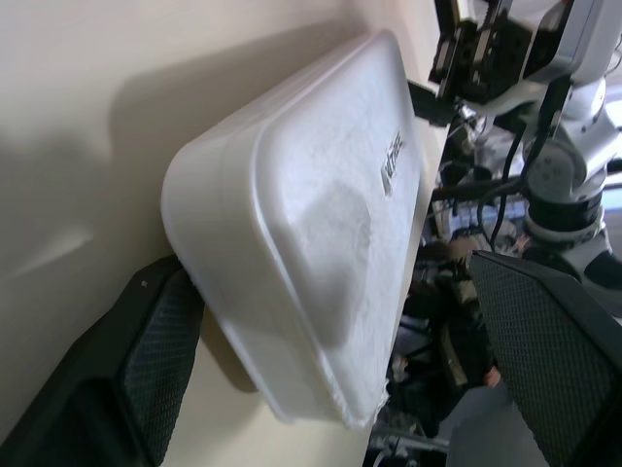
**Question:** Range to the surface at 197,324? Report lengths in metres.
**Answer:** The surface at 197,324 sits about 0.087 m away.

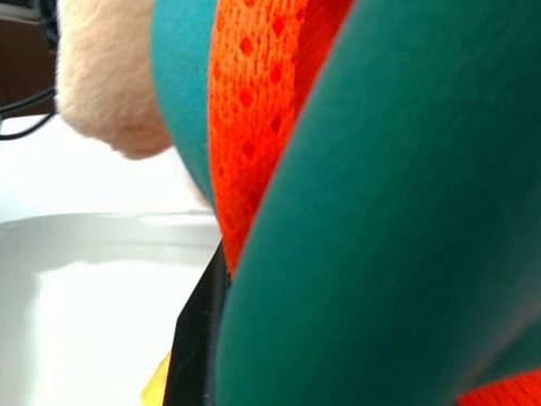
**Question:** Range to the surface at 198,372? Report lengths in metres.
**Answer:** The surface at 198,372 sits about 0.072 m away.

